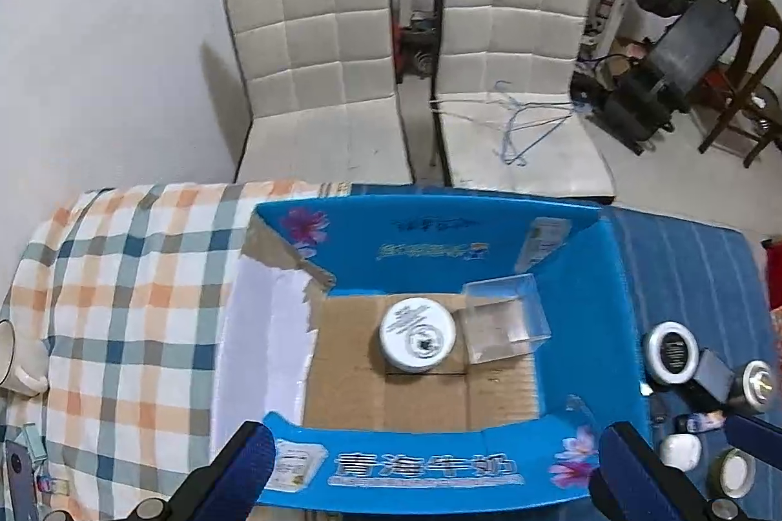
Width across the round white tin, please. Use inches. ~2.8 inches
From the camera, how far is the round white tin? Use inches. ~14.3 inches
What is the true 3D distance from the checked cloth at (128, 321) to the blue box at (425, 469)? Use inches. ~15.5 inches
